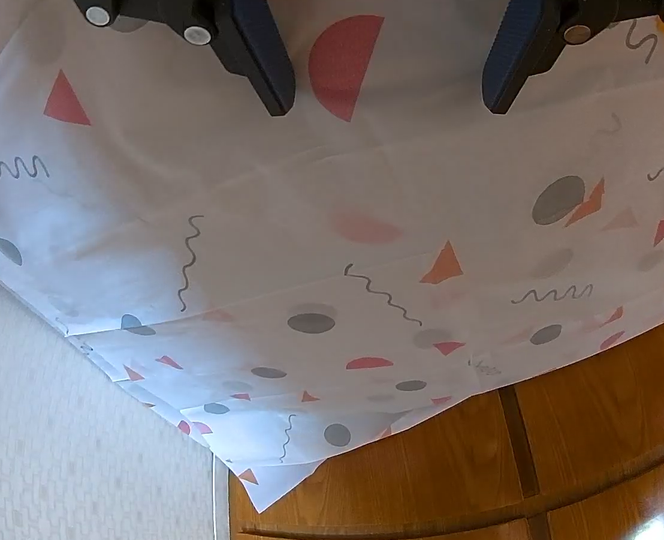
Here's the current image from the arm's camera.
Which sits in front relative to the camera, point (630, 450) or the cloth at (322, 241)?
cloth at (322, 241)
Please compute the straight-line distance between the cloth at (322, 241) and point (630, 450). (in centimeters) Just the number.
39.8
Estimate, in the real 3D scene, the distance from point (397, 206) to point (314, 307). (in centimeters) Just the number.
9.1
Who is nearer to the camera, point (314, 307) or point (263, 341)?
point (314, 307)
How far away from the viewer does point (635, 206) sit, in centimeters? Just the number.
15.3
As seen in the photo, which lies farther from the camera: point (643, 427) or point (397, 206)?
point (643, 427)
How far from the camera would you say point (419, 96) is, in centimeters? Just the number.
11.1
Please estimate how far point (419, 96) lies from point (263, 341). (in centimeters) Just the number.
20.0
